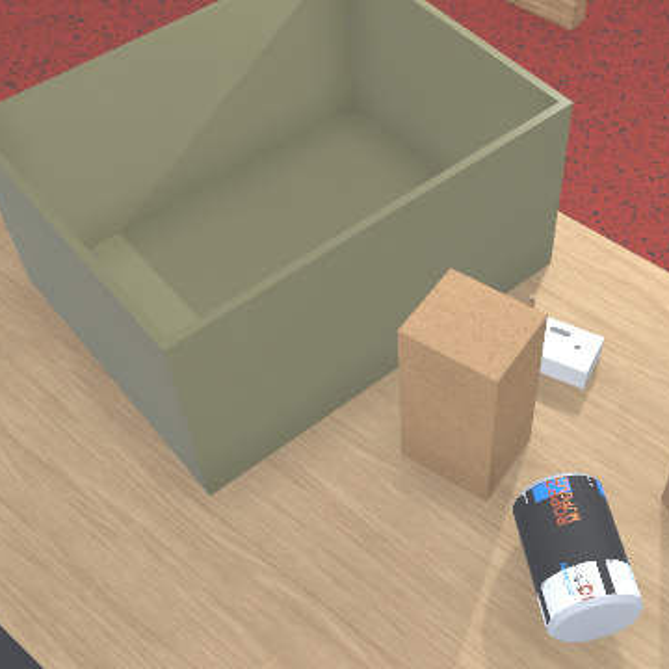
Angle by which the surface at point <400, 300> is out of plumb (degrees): 0
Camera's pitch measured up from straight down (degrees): 38
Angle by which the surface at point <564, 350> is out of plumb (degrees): 90
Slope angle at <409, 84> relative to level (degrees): 90
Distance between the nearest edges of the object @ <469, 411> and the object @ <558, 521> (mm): 29
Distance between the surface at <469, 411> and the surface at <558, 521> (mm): 106
